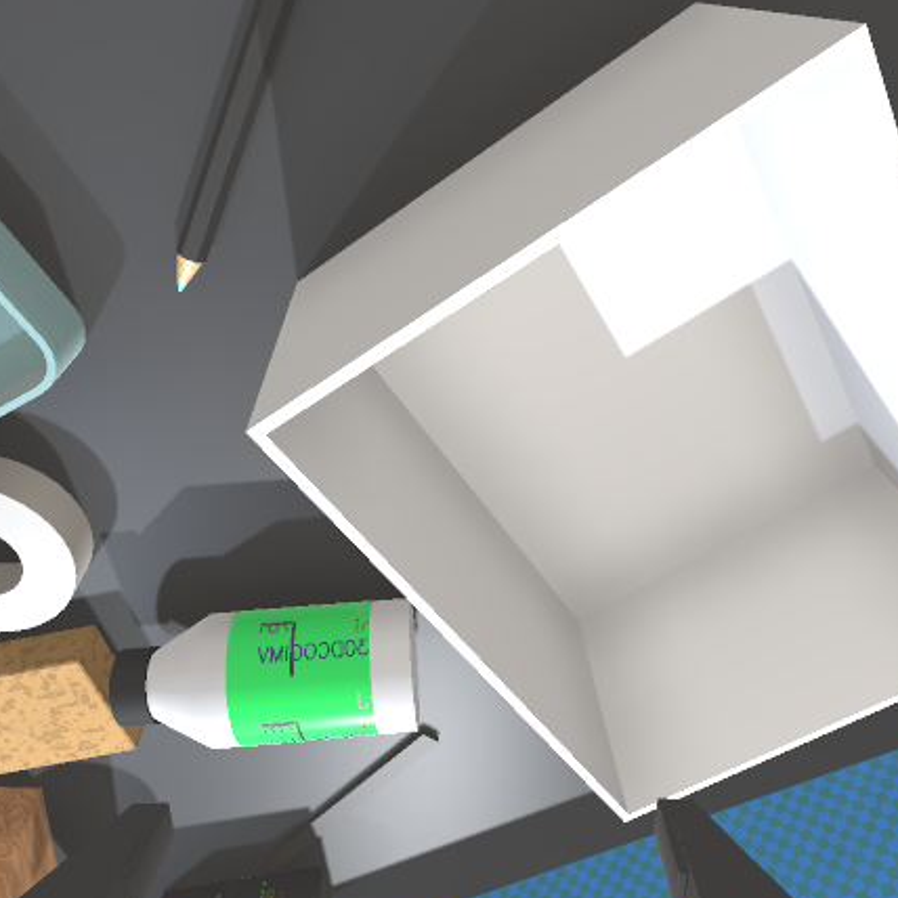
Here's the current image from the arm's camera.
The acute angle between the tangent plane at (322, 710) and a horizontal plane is 12 degrees.
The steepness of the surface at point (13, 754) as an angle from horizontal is 0 degrees.
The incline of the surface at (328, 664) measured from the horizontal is 51 degrees.
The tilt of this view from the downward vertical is 31 degrees.
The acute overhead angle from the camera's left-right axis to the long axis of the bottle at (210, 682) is 3 degrees.
